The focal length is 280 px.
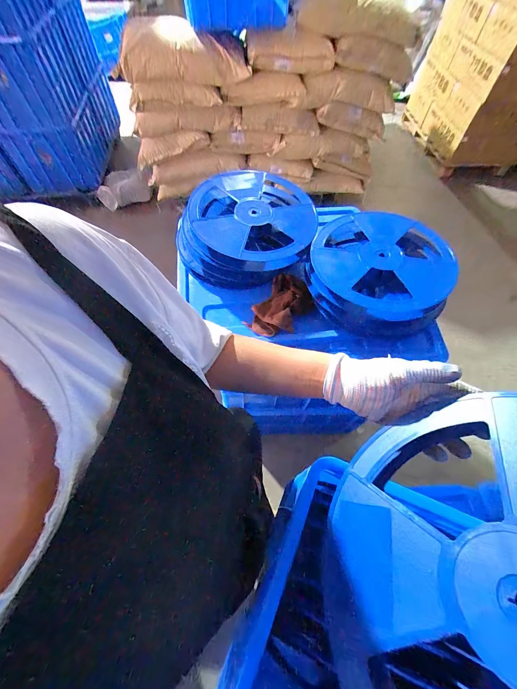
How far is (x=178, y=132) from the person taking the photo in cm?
155.4

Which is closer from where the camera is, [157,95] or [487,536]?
[487,536]

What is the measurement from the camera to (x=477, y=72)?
1849mm

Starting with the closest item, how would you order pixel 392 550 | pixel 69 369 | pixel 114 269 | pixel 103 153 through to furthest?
pixel 69 369, pixel 114 269, pixel 392 550, pixel 103 153

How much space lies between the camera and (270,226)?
2.301 ft

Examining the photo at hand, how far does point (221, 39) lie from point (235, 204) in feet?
4.85

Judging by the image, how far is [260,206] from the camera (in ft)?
2.37

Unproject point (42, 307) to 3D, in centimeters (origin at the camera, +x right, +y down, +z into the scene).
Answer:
(-13.6, -2.4, 18.0)

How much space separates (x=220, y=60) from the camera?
4.713 ft

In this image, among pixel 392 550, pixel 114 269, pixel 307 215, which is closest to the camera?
pixel 114 269

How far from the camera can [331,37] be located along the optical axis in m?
1.49

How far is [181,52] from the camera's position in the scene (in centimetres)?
141.5

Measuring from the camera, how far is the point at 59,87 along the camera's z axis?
1698 mm

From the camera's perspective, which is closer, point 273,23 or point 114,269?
point 114,269

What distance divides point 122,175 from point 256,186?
1836mm

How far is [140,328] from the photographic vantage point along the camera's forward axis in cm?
23.1

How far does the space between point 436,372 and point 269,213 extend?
57.4cm

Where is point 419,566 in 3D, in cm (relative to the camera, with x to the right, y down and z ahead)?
(14.5, 20.0, 25.7)

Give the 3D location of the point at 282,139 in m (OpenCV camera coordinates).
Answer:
(0.148, -1.264, 1.745)

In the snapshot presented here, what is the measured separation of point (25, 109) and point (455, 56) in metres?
2.64

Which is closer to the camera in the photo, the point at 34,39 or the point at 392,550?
the point at 392,550

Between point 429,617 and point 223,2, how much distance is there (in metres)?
2.38

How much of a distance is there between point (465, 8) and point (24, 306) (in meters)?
2.71
